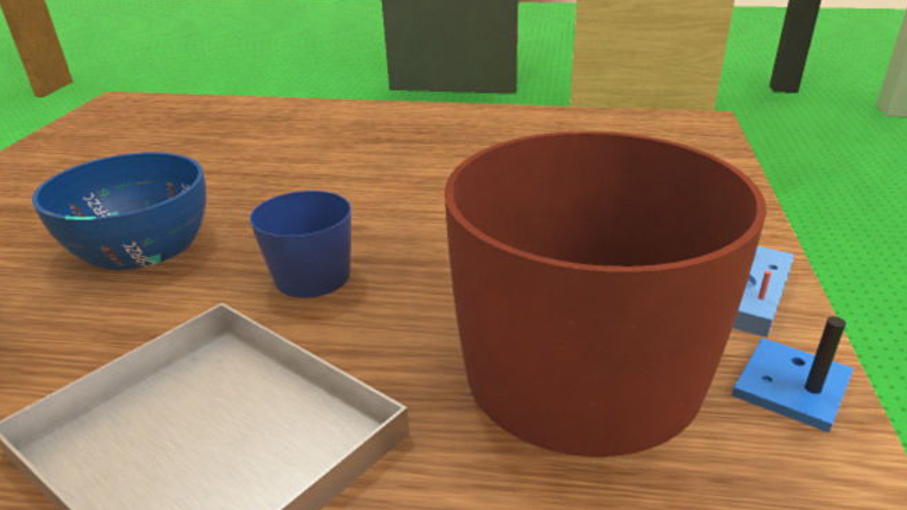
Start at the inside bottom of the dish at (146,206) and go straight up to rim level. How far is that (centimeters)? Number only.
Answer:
6.0
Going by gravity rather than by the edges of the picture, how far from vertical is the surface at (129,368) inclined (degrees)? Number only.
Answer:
0
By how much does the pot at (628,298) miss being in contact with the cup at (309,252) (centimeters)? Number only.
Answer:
12.5
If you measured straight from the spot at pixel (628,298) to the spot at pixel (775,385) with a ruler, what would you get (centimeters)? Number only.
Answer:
18.6
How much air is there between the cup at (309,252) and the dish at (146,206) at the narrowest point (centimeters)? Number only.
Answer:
7.7
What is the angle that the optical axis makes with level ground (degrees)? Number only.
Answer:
31
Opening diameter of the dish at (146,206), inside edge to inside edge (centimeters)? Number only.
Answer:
13.4
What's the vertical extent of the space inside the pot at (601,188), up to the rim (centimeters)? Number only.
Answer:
14.2
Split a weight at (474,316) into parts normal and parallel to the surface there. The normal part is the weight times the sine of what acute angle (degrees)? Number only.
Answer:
4
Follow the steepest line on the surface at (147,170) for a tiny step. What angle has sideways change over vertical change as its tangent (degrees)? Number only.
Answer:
8
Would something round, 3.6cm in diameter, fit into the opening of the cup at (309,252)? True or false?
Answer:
true
